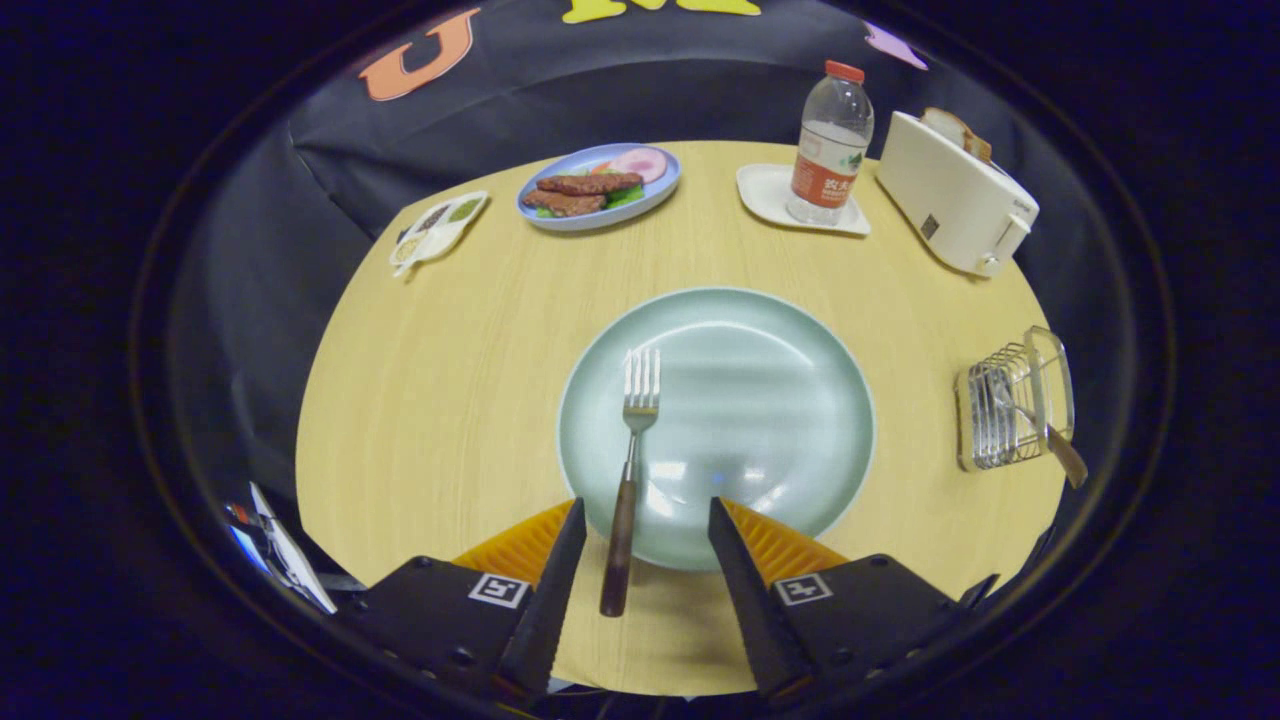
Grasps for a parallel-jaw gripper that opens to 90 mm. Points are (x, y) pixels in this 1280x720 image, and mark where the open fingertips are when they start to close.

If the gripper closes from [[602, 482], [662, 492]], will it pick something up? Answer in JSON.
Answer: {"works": true}

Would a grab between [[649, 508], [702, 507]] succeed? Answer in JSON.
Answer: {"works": false, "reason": "misses"}

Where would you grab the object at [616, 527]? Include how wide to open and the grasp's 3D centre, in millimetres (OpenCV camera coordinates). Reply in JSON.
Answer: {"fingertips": [[607, 480], [657, 482]], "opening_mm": 32, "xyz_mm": [-11, 83, 191]}

